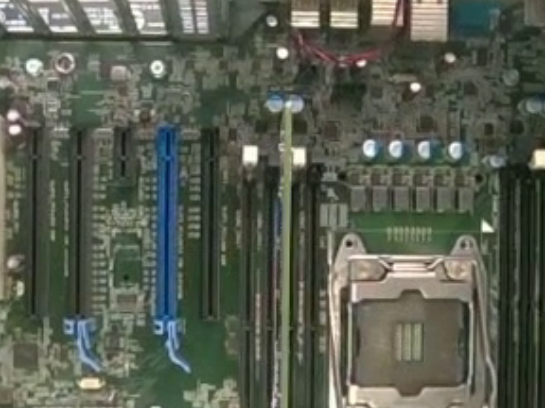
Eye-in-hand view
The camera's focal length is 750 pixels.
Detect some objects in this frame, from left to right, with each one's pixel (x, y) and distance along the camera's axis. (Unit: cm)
- black RAM slot: [38, 220], 34.9 cm
- black RAM slot: [80, 142], 34.6 cm
- black RAM slot: [123, 136], 34.8 cm
- blue PCIe slot: [167, 136], 34.9 cm
- black RAM slot: [210, 172], 35.0 cm

